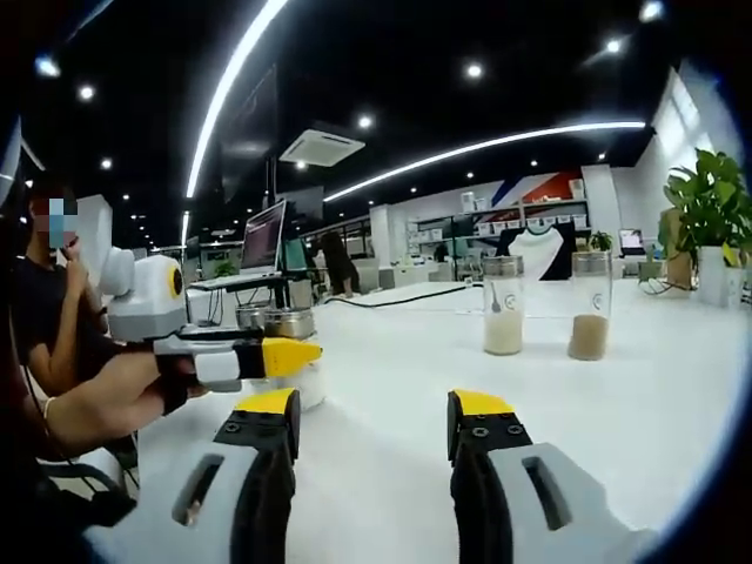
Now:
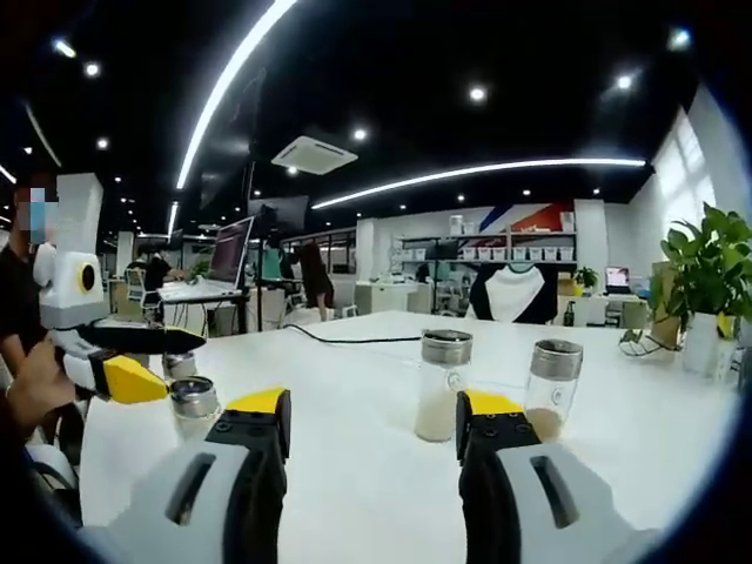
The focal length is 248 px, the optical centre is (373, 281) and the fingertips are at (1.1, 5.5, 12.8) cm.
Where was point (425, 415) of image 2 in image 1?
[493, 331]
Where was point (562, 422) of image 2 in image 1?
[606, 325]
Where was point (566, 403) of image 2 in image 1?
[607, 308]
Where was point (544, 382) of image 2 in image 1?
[584, 288]
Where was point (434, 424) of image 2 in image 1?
[503, 341]
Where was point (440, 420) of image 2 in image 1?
[506, 333]
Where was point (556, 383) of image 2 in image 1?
[595, 286]
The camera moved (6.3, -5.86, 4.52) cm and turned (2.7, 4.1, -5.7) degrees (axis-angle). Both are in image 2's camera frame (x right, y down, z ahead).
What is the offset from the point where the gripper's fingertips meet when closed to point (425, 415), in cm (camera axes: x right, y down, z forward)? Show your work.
Same point in image 1: (493, 331)
Lens distortion: too large to triangulate
Estimated depth ≈ 23.8 cm
Right of the camera ≈ 5.7 cm
Down from the camera ≈ 14.6 cm
From the fingertips = (right, down, depth) − fingertips = (5.7, 14.6, 23.8) − (1.1, 5.5, 12.8) = (4.6, 9.1, 11.0) cm
Would the fingertips close on that exact spot? no
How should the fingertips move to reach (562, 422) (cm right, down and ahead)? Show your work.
Same point in image 1: (606, 325)
Lens distortion: too large to triangulate
Estimated depth ≈ 15.7 cm
Right of the camera ≈ 18.2 cm
Down from the camera ≈ 13.6 cm
From the fingertips = (right, down, depth) − fingertips = (18.2, 13.6, 15.7) − (1.1, 5.5, 12.8) = (17.1, 8.1, 2.9) cm
Would the fingertips close on that exact spot? no
